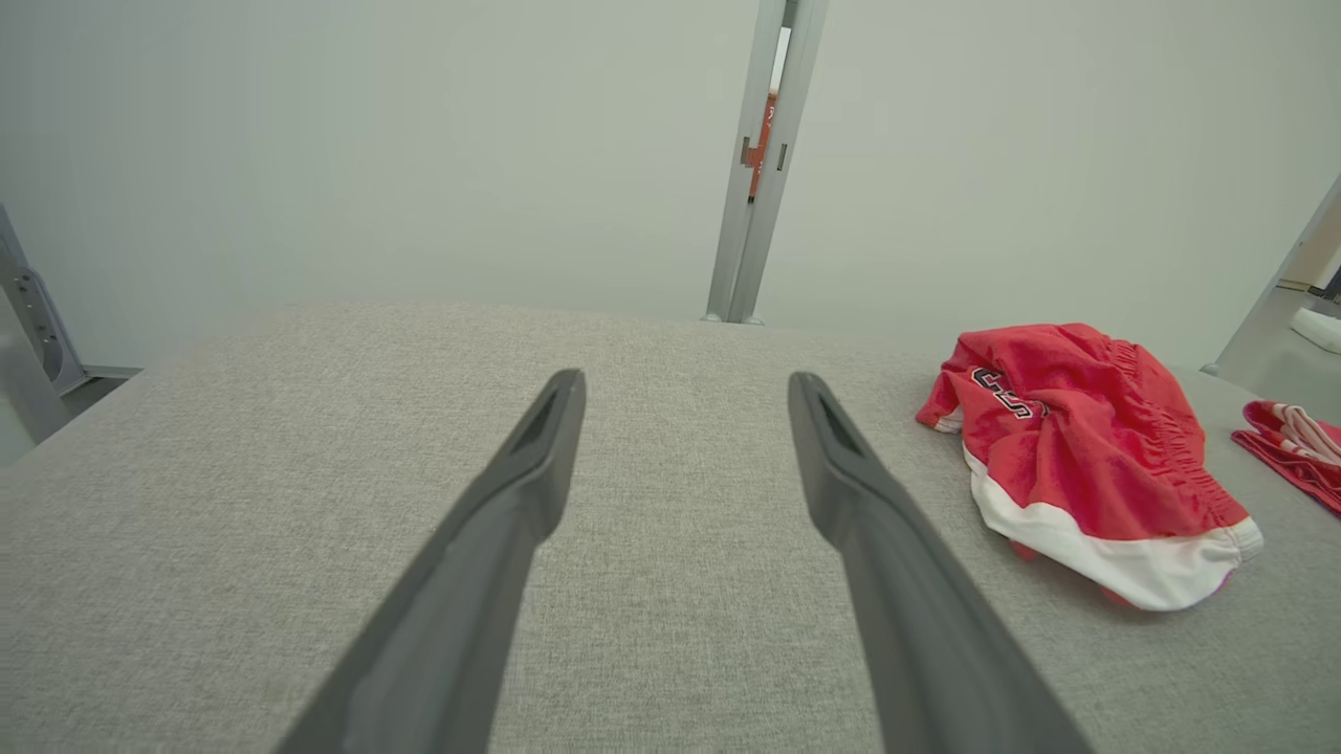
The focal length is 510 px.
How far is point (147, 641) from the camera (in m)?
0.18
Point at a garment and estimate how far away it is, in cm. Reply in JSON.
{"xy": [1069, 409], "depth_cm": 26.3}
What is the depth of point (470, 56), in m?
0.61
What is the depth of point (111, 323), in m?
0.73
